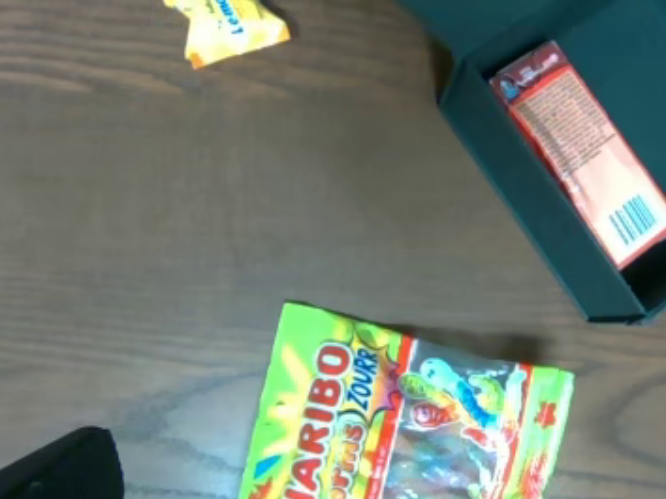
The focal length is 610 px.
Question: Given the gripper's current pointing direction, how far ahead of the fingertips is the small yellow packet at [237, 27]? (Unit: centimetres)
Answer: It's 33.1 cm.

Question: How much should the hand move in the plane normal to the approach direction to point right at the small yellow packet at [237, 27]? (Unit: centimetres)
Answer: Jog 9.9 cm to the left and 2.7 cm up.

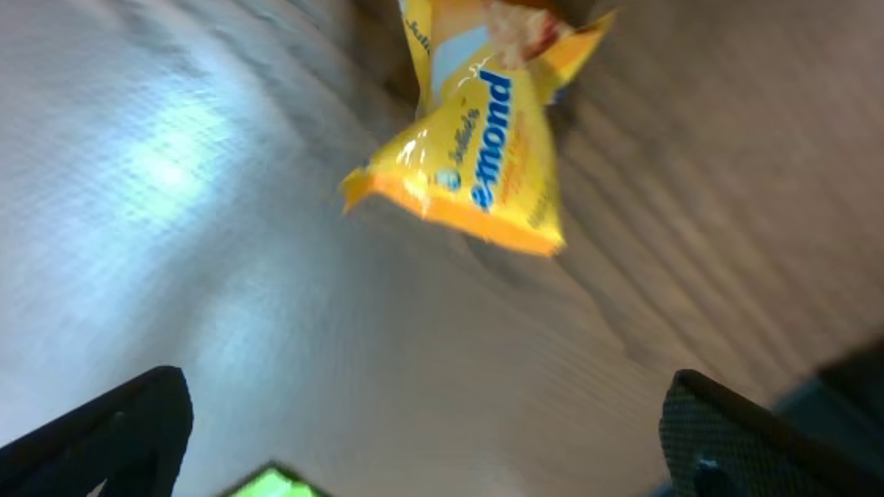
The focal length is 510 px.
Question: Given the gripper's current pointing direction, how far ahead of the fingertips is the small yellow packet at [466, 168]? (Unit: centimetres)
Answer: It's 5.0 cm.

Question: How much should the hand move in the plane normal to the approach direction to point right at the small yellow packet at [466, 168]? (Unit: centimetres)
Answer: Jog 1.2 cm to the right and 2.6 cm up.

